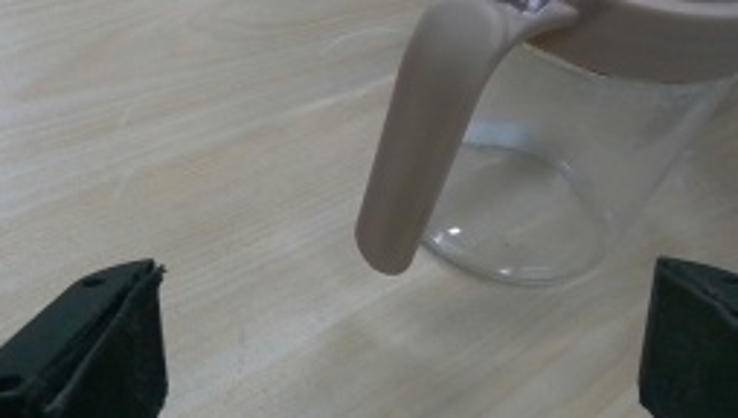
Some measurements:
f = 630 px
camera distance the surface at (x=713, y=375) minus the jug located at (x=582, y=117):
-2.8 inches
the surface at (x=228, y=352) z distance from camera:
6.4 inches
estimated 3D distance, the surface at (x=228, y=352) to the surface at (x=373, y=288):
1.8 inches
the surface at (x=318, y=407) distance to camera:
6.2 inches
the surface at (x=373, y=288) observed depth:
7.3 inches
